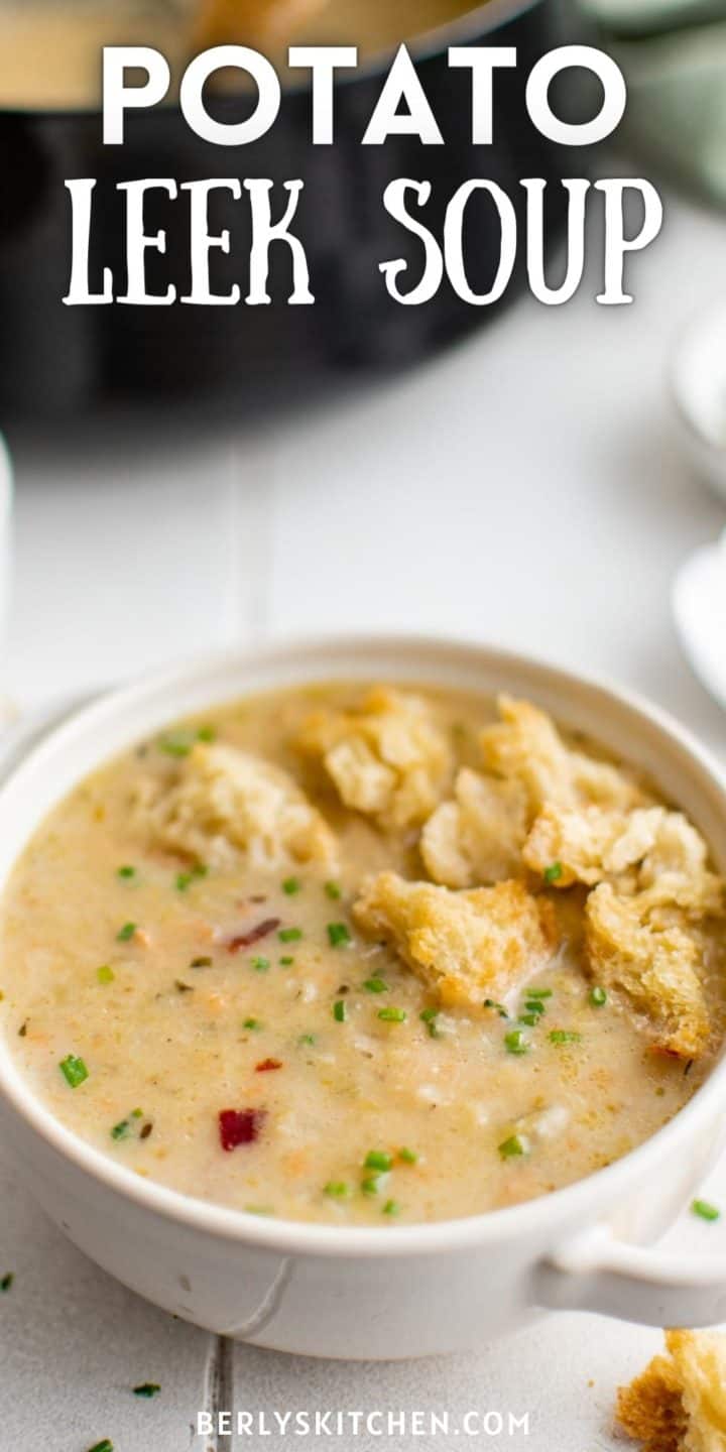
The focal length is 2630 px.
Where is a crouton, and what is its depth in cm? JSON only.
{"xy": [461, 936], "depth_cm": 45.3}
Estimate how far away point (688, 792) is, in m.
0.486
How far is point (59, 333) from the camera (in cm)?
59.8
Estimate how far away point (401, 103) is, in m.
0.579
